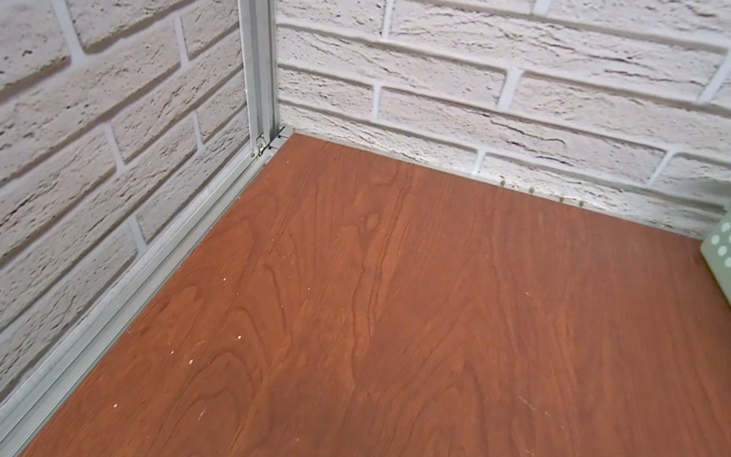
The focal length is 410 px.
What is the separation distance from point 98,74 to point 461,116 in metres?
0.371

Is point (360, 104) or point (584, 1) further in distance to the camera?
point (360, 104)

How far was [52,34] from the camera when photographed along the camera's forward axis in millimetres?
263

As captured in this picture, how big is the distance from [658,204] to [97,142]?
1.890 feet

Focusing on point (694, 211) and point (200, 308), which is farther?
point (694, 211)

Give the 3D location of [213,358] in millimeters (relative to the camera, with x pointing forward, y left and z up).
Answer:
(300, 119, -95)

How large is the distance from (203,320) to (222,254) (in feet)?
0.232

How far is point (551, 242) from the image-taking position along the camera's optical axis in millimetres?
436

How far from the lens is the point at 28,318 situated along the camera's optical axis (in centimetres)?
29.3

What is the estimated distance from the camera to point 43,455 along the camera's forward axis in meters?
0.237

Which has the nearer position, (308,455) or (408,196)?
(308,455)

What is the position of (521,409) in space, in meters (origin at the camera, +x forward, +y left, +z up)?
(0.302, -0.113, -0.125)

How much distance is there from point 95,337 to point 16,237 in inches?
4.34

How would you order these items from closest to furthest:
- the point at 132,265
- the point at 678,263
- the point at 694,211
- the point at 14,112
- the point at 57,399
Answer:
the point at 14,112, the point at 57,399, the point at 132,265, the point at 678,263, the point at 694,211

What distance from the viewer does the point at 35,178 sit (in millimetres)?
273

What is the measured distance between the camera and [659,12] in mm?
403

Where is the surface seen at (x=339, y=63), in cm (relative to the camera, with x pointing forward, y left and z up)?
(50.6, 3.5, 18.6)

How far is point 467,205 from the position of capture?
1.513 feet

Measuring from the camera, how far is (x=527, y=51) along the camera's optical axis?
1.460 feet

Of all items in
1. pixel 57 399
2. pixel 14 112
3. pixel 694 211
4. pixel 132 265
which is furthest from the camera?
pixel 694 211

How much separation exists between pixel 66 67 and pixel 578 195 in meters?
0.522

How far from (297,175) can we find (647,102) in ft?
1.203

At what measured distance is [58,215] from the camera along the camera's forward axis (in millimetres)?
299
